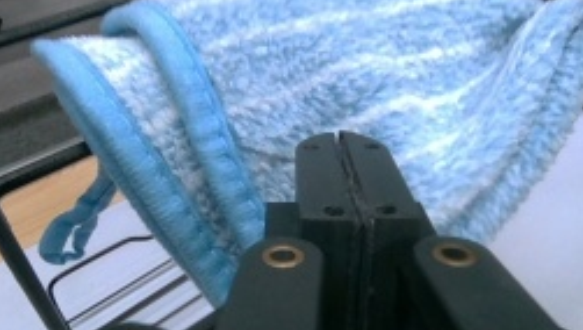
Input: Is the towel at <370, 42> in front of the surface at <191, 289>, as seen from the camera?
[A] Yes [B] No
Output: A
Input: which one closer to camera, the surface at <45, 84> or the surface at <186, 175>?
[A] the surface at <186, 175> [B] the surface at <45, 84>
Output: A
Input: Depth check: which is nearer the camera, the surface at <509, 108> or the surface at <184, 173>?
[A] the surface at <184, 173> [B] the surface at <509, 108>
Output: A
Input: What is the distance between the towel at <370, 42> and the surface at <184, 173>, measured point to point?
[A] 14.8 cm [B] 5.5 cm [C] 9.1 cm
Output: B
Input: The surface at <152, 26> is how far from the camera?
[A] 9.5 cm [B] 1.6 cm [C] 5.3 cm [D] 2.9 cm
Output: A
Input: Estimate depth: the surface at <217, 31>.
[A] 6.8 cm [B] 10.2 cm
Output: B
